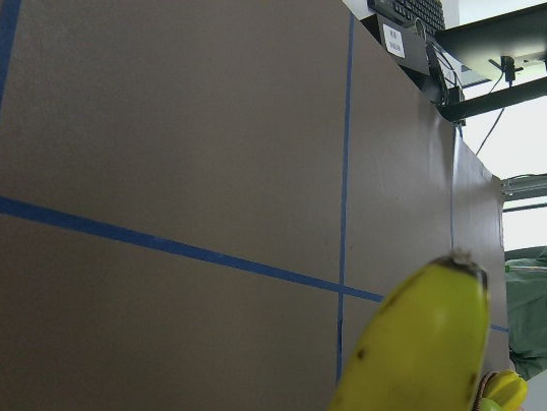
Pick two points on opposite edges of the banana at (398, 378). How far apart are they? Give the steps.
Actual span ≈ 3.2 cm
Edges: (350, 357), (469, 409)
Span in pixels = sqrt((469 - 350)^2 + (409 - 357)^2) = 130 px
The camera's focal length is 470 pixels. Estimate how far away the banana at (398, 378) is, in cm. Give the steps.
Depth = focal length * actual span / span in pixels = 470 * 3.2 / 130 = 11.6 cm
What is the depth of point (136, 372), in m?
0.346
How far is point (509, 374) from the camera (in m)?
0.906
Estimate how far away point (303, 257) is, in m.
0.526
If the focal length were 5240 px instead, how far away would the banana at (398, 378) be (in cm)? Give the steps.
Depth = focal length * actual span / span in pixels = 5240 * 3.2 / 130 = 129.0 cm
